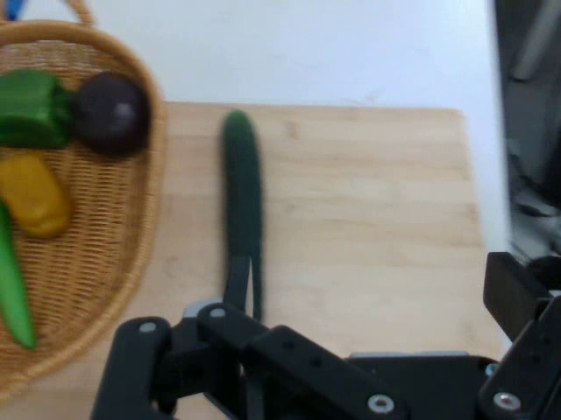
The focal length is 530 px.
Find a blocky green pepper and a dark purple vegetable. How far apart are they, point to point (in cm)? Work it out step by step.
Blocky green pepper: pixel (36, 115), depth ≈ 50.8 cm
Dark purple vegetable: pixel (111, 107), depth ≈ 50.1 cm
Difference in the image plane ≈ 7.4 cm
Depth difference = 50.8 - 50.1 = 0.7 cm
Total distance = sqrt(difference in the image plane^2 + depth difference^2) = sqrt(7.4^2 + 0.7^2) = 7.4 cm
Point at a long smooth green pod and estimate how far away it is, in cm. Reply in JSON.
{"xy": [14, 305], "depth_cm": 46.0}
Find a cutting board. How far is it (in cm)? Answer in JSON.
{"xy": [374, 255], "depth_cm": 52.1}
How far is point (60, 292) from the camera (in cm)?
48.7
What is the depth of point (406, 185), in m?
0.556
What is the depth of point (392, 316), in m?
0.495
